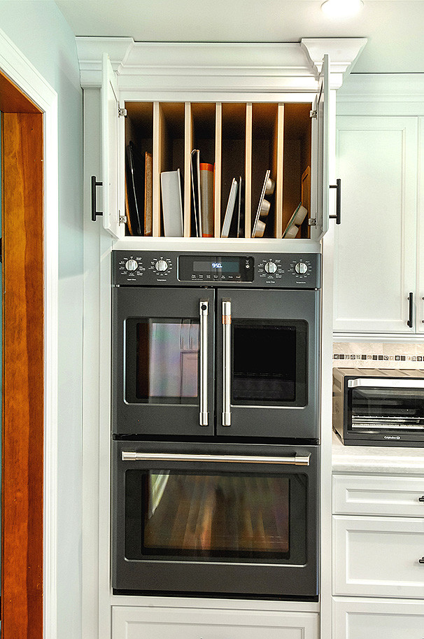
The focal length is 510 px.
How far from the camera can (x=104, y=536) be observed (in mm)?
1845

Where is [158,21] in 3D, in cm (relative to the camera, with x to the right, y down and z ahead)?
(-17, -97, 165)

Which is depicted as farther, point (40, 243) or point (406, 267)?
point (406, 267)

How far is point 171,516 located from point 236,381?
1.78ft

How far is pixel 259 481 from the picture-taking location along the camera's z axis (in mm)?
1830

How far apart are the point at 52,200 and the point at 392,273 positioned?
4.42 feet

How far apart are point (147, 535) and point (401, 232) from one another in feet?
5.03

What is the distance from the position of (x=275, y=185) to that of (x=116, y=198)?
60cm

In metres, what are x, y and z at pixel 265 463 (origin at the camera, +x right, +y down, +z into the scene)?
(0.19, 0.51, 1.81)

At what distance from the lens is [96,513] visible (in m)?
1.86

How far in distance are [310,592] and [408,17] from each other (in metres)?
1.95

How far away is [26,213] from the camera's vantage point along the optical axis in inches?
57.6

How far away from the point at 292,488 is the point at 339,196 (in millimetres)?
1023

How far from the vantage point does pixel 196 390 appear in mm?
1825

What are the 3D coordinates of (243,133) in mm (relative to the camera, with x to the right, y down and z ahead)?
(130, -779, 2135)

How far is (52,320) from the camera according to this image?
1528 mm

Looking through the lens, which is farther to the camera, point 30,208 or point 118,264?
point 118,264

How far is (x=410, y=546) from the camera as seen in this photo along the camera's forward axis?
71.4 inches

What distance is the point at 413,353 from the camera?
2436 mm

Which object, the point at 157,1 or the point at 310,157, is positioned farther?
the point at 310,157

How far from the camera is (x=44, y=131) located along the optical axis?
4.80 feet
